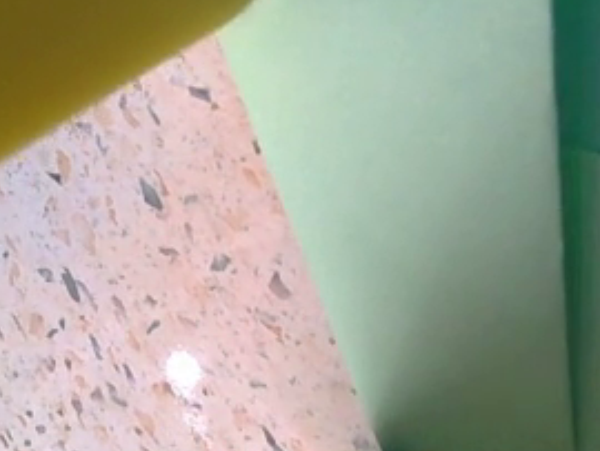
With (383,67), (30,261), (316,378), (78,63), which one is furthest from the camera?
(30,261)

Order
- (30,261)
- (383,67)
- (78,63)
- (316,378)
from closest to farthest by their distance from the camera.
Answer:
1. (78,63)
2. (383,67)
3. (316,378)
4. (30,261)

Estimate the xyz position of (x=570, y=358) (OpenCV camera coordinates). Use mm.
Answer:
(23, 11, 72)

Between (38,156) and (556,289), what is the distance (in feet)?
0.254

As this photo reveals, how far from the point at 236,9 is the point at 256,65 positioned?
0.074 ft

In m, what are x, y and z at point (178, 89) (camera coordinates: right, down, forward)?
(-0.013, -0.015, 0.097)

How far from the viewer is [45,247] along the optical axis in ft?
0.419

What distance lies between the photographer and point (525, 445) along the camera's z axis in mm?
78

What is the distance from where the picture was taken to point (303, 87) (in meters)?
0.080

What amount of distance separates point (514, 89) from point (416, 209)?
0.050ft

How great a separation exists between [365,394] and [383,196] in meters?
0.023

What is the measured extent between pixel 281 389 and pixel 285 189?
27mm

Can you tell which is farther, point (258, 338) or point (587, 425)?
point (258, 338)

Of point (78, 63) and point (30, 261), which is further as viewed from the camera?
point (30, 261)

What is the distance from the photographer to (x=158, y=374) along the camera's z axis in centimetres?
11.9

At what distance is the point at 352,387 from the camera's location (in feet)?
0.310

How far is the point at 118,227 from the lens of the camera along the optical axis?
0.114 m

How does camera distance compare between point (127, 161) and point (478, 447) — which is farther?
point (127, 161)

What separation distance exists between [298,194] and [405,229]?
0.013 metres

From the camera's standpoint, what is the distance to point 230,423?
0.111 m

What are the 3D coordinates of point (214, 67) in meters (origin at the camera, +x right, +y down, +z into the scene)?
(-0.009, -0.017, 0.092)

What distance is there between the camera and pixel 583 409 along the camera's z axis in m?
0.073

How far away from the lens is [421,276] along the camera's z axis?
7.9 cm
